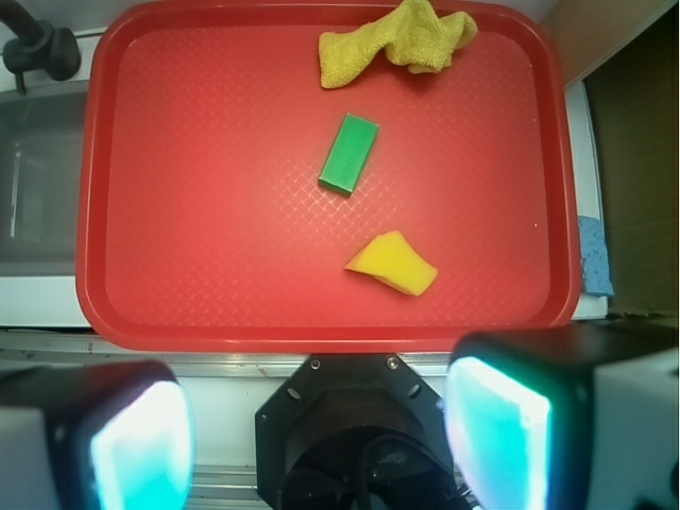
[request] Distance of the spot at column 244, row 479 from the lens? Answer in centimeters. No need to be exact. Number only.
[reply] 27
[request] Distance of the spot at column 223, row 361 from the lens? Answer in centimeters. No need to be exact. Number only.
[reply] 28
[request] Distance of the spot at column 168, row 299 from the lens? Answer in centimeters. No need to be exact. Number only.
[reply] 28
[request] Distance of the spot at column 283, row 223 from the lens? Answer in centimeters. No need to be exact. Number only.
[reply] 29
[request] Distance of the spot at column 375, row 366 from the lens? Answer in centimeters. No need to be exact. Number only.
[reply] 27
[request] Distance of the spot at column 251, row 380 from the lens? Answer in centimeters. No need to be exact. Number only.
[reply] 28
